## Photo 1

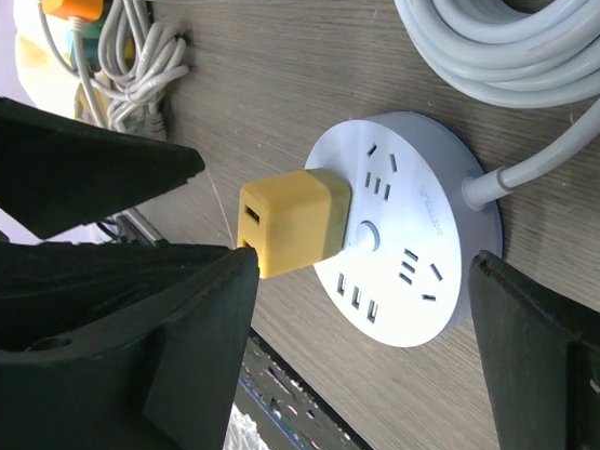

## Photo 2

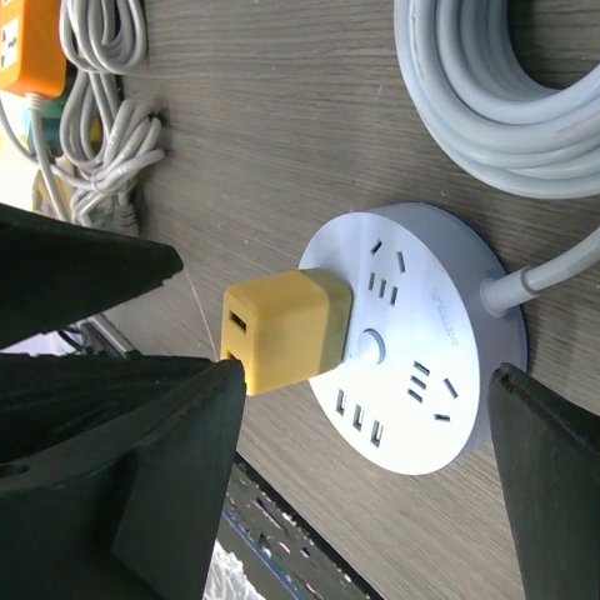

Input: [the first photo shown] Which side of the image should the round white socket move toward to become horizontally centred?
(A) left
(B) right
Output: A
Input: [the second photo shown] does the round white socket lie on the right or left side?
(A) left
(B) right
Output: B
